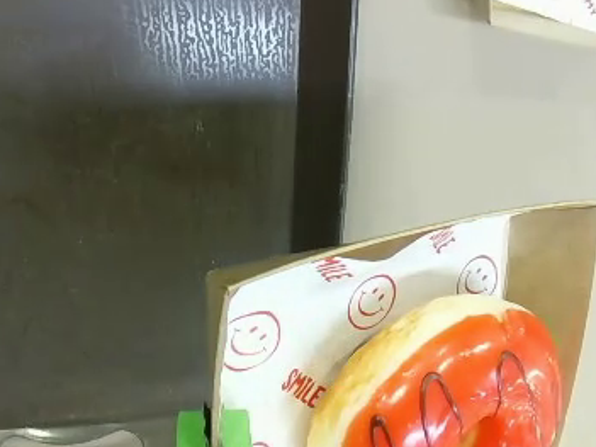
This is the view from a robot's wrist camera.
The z-distance from the camera to the spot at 567,114 is 35.0 centimeters.
From the viewpoint of this photo, the spot at 474,446 is 17.7 centimeters away.
Measured in 3D, the distance from the spot at 428,194 to the spot at 325,373 is 20.0 centimeters.
Seen from the camera, the spot at 503,179 lies at a depth of 35.0 centimeters.
Of the pair the spot at 325,373 and the spot at 586,34, the one farther out is the spot at 586,34.
Looking at the spot at 428,194 and the spot at 67,233, the camera sits closer to the spot at 67,233.
